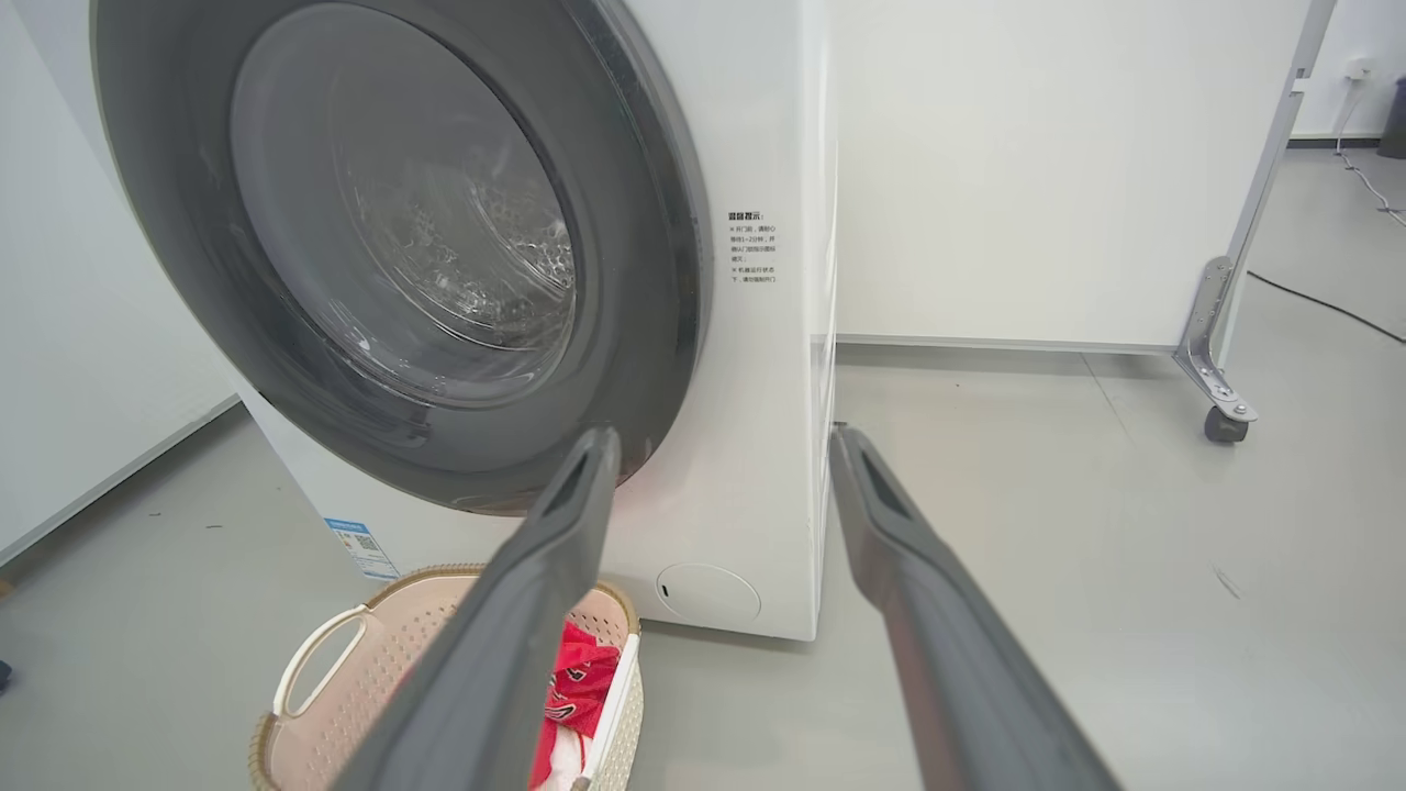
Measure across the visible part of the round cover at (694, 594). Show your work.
Actual size ~ 10.6 cm
Edge pixels: (656, 590), (760, 601)
Apparent size = sqrt((760 - 656)**2 + (601 - 590)**2) = 105 px
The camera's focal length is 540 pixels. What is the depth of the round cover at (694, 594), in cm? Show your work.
Depth = focal length * actual size / apparent size = 540 * 10.6 / 105 = 54.5 cm
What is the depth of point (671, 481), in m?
0.453
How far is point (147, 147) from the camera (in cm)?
36.4
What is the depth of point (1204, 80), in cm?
63.2
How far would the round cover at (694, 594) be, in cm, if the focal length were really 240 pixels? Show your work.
Depth = focal length * actual size / apparent size = 240 * 10.6 / 105 = 24.2 cm
